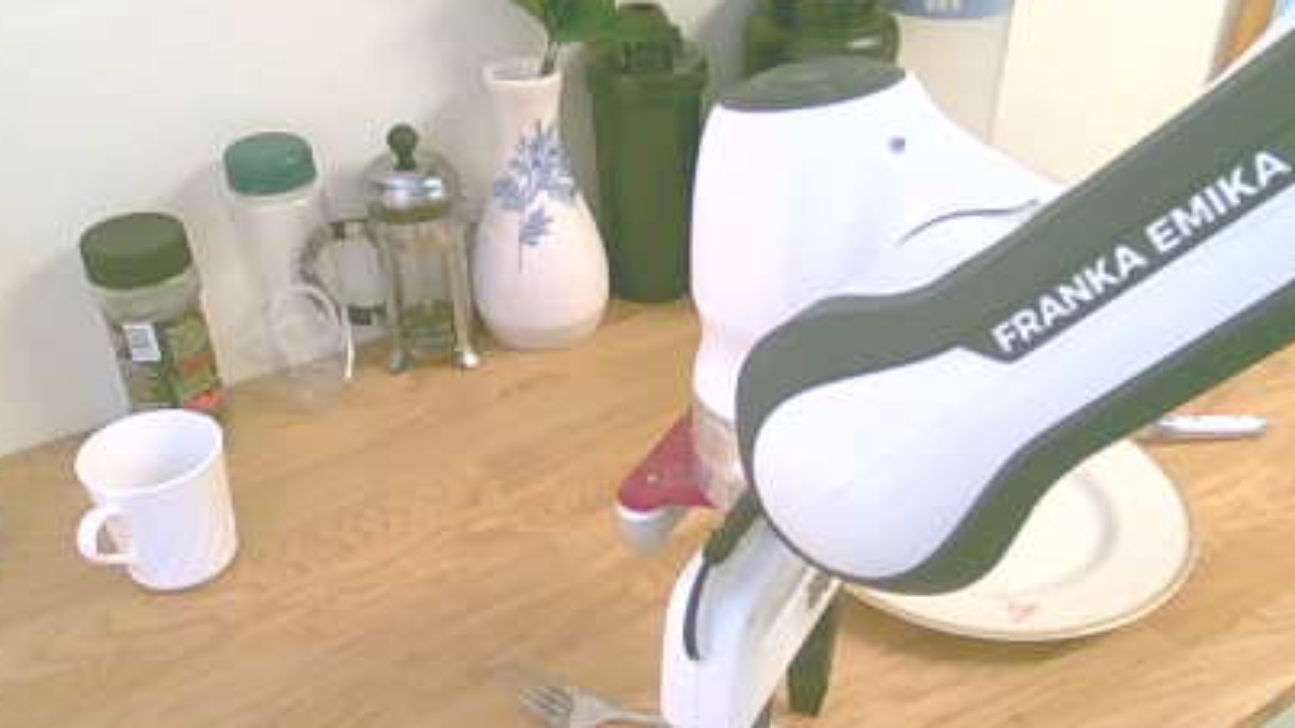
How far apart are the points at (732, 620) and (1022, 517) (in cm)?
15.7
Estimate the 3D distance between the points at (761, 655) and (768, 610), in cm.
1.9
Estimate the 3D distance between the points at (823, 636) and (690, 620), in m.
0.19
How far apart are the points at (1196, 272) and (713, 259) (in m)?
0.20
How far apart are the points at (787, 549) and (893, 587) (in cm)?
12.9
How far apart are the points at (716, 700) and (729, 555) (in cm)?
6.1
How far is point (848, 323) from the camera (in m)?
0.37
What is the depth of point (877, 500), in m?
0.37
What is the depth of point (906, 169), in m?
0.43
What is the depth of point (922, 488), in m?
0.36
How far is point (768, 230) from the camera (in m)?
0.45
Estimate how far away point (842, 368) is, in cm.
36.3
